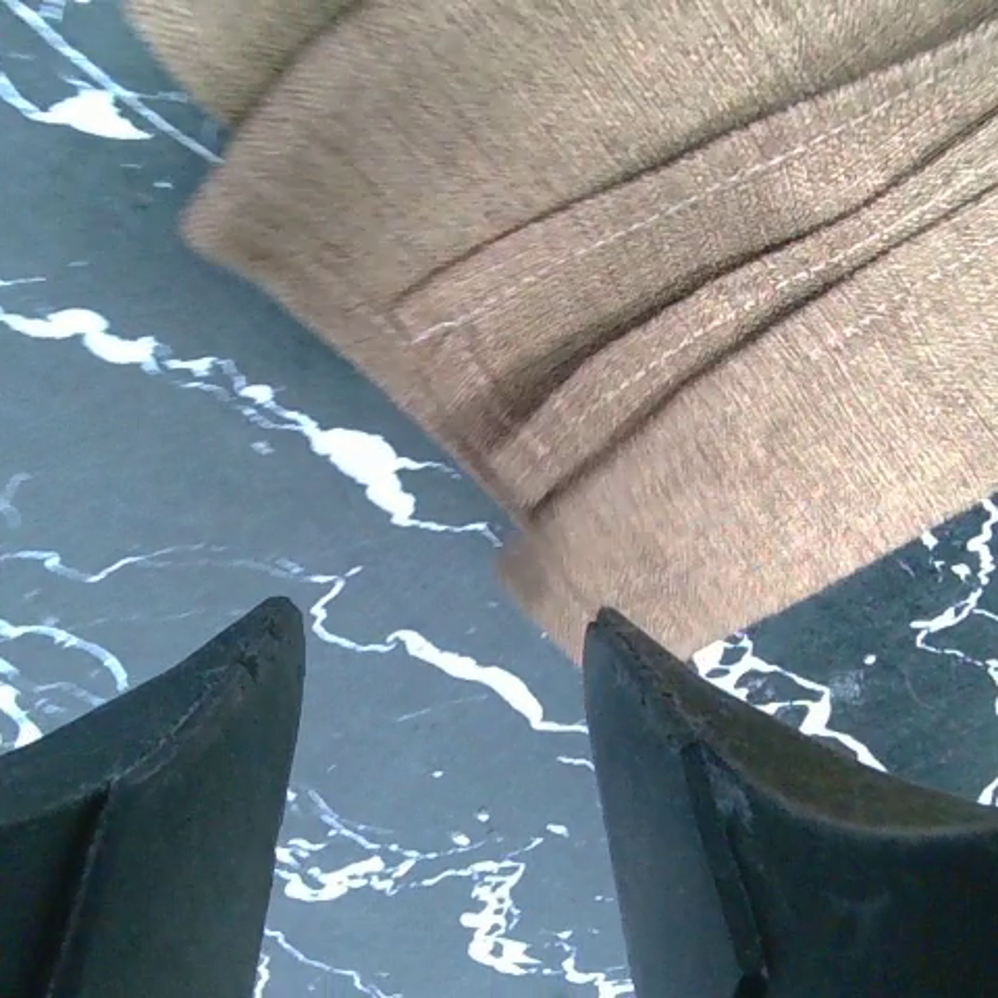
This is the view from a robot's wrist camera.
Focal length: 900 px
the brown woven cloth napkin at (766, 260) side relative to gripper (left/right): Right
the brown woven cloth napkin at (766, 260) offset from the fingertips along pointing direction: 0.05 m
